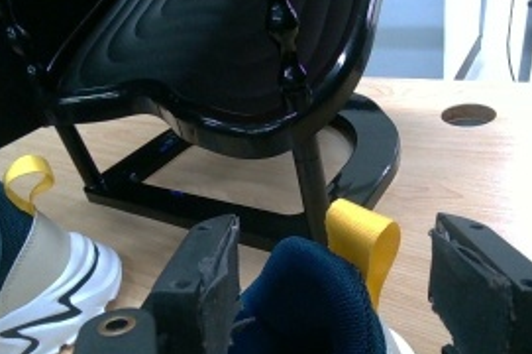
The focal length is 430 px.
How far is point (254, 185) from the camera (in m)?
0.375
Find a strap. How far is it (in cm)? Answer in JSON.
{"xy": [366, 235], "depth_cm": 12.7}
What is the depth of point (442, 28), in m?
1.562
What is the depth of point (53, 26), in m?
0.362
